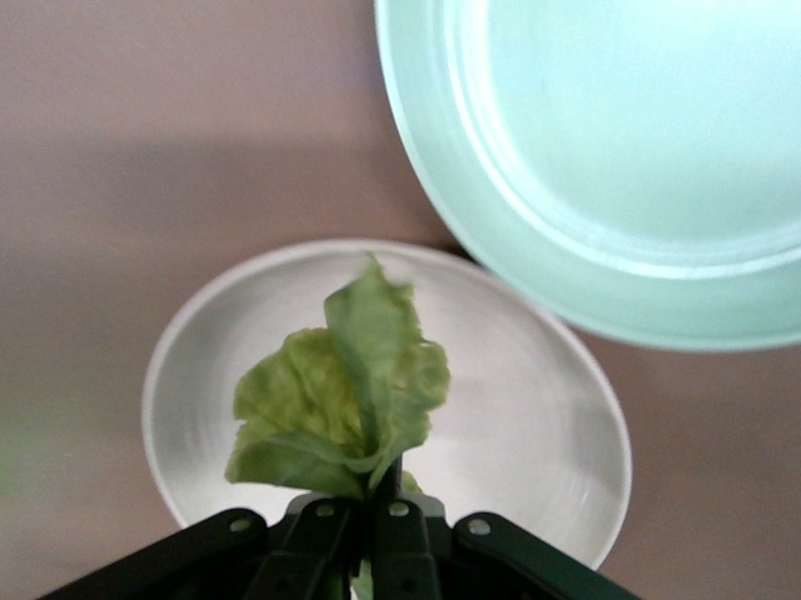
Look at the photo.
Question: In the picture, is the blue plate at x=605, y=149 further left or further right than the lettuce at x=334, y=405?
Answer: right

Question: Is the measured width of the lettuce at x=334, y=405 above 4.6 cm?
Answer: Yes

